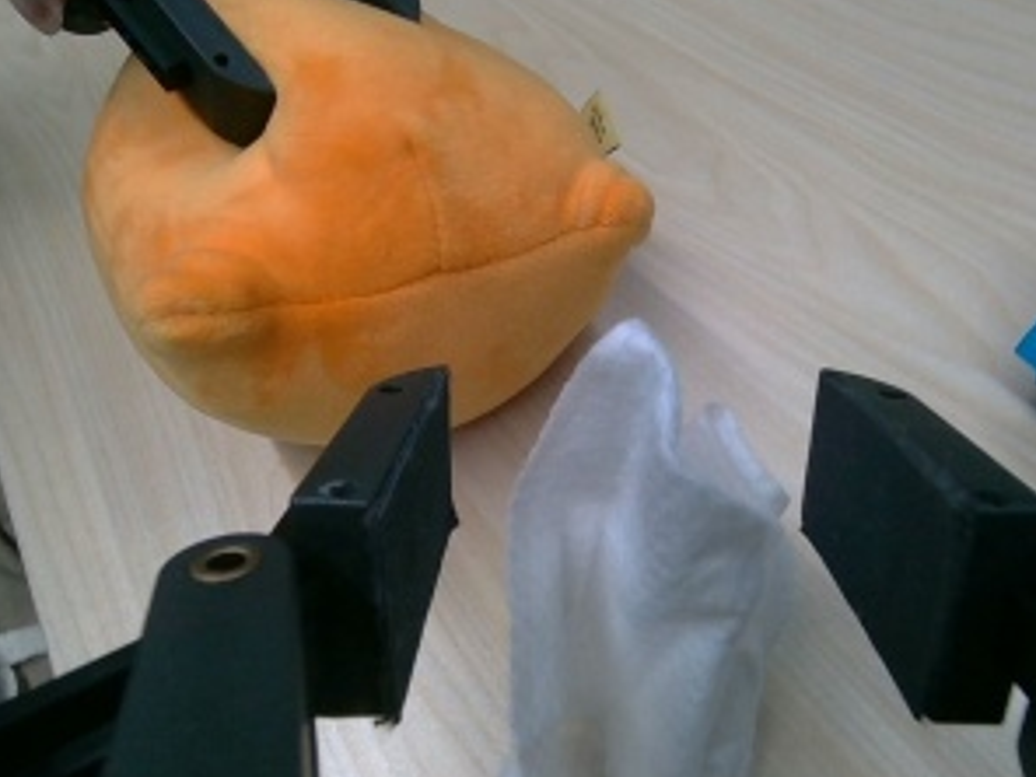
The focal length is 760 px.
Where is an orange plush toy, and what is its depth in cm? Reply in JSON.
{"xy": [390, 243], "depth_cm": 15.6}
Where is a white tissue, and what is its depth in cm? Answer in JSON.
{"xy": [652, 554], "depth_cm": 11.2}
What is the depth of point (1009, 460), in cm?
18.5
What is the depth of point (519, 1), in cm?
36.5
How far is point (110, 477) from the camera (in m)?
0.219
